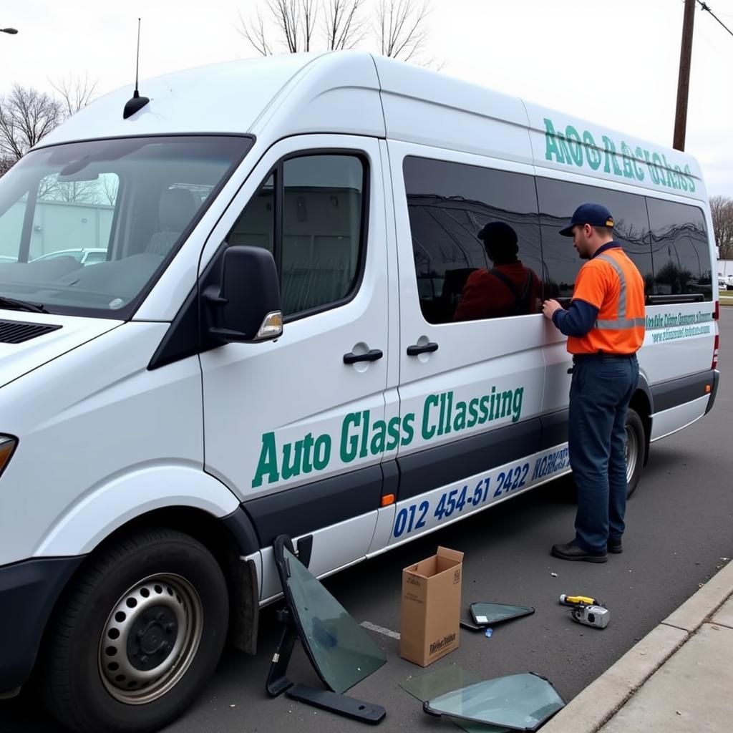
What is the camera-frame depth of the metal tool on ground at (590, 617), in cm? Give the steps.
Edge pixels: (570, 612), (610, 618)
Real size across the line of sight ≈ 20.2 cm
Size in the image = √((610 − 570)² + (618 − 612)²) = 40 px
Focal length ≈ 840 px
Distance = focal length × real size / size in the image = 840 × 20.2 / 40 = 424.2 cm
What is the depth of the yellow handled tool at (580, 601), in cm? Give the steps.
Edge pixels: (558, 601), (602, 605)
Real size across the line of sight ≈ 23.5 cm
Size in the image = √((602 − 558)² + (605 − 601)²) = 44 px
Distance = focal length × real size / size in the image = 840 × 23.5 / 44 = 448.6 cm
